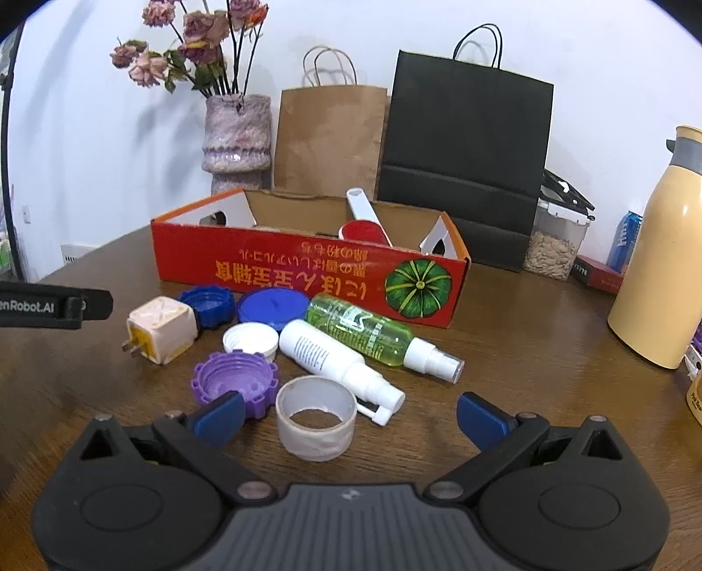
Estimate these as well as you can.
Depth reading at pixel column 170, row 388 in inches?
About 7.8 inches from the camera.
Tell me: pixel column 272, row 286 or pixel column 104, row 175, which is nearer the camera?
Should be pixel column 272, row 286.
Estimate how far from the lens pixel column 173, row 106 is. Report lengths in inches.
That's 22.7 inches.
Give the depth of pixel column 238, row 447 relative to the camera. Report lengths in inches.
Close to 6.6 inches.
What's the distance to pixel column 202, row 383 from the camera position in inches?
Roughly 7.1 inches from the viewpoint.
